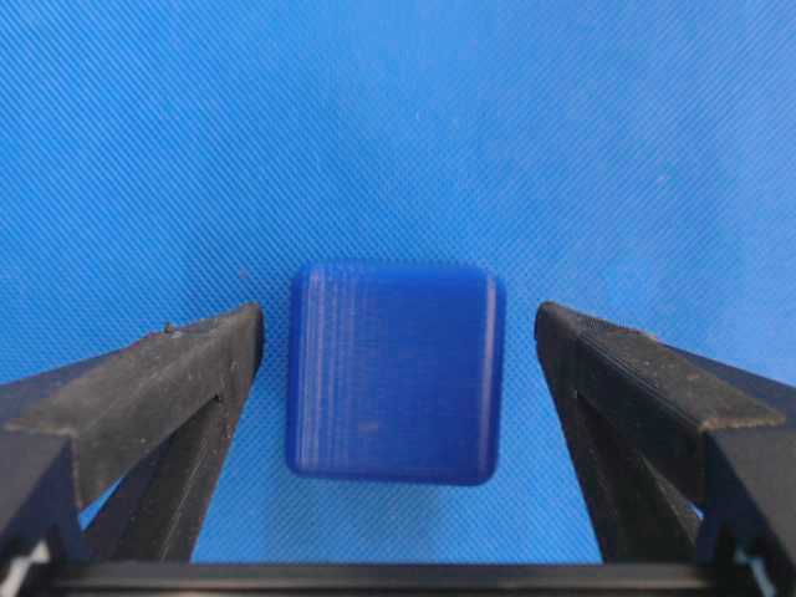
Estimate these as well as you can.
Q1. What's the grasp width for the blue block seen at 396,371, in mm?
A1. It measures about 40 mm.

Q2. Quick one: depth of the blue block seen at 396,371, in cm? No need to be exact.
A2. Around 15 cm.

